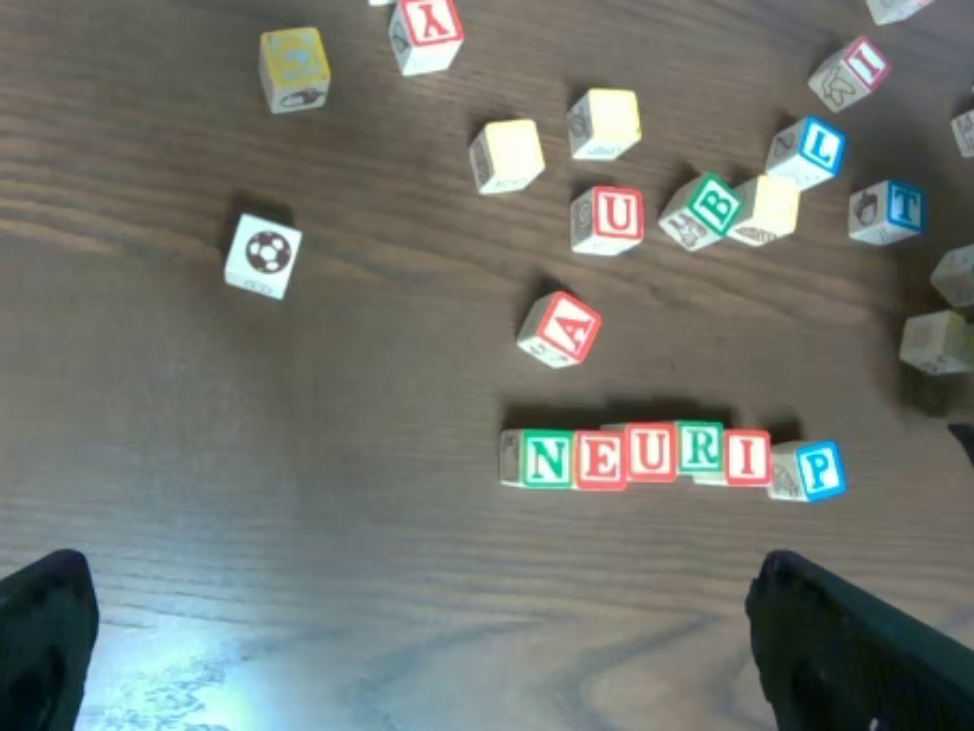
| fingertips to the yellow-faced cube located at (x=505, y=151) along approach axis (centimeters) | 31.3 |
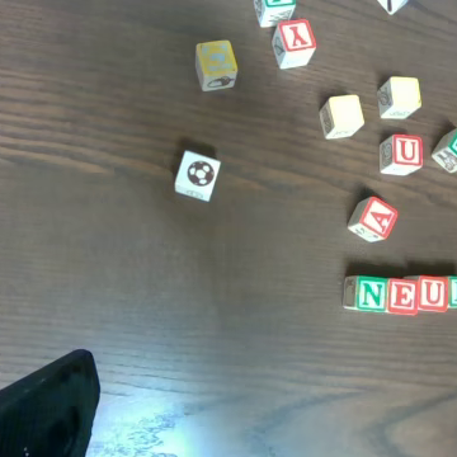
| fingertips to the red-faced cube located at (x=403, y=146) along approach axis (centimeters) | 31.2 |
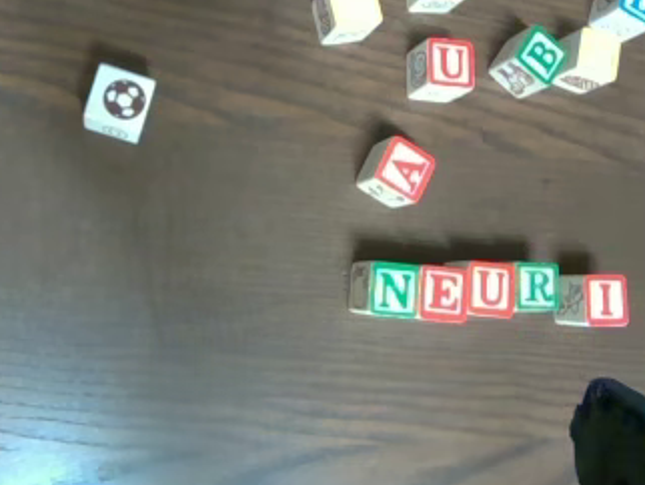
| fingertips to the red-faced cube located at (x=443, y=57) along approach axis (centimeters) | 31.2 |
